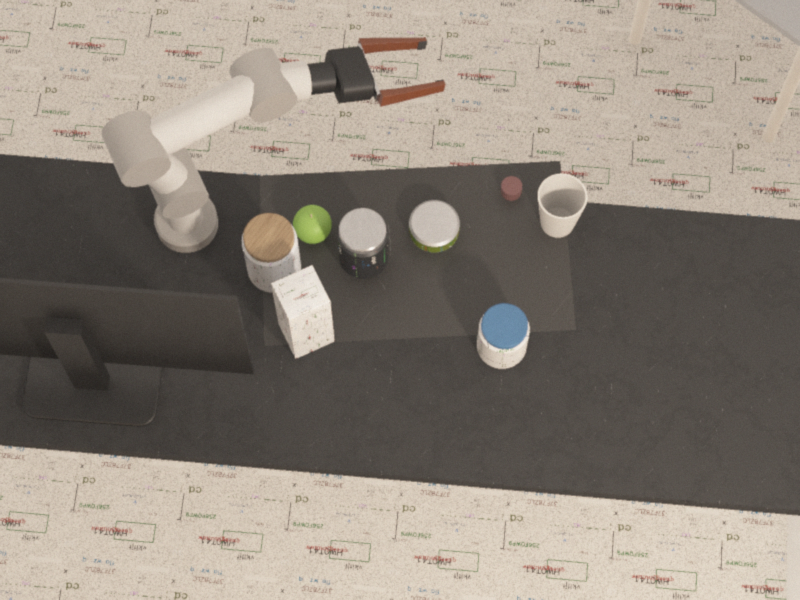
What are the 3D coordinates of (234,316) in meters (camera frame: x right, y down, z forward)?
(-0.243, 0.024, 2.664)

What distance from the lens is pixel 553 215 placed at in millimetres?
2976

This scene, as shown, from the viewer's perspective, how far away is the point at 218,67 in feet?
13.602

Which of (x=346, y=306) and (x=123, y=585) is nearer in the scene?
(x=346, y=306)

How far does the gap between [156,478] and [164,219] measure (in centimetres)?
91.3

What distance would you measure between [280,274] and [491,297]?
0.358 m

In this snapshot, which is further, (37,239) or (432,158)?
(432,158)

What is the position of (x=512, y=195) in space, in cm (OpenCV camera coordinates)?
(19.1, -17.7, 308.2)

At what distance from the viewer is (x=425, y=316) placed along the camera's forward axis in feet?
9.934

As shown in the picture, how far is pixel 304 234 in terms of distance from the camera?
3.031 m

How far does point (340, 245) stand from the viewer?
296.2 centimetres

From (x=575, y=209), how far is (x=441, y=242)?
234mm

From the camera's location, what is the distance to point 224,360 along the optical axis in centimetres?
285.9

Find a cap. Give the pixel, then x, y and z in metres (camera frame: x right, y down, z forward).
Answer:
(511, 188), at (0.190, -0.190, 3.085)

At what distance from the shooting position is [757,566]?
3.734 metres

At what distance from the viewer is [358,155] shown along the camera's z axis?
160.10 inches

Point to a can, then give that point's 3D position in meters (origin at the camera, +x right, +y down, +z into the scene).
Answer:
(434, 226), at (0.058, -0.123, 3.048)

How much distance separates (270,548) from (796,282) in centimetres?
128.7

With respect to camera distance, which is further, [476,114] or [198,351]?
[476,114]
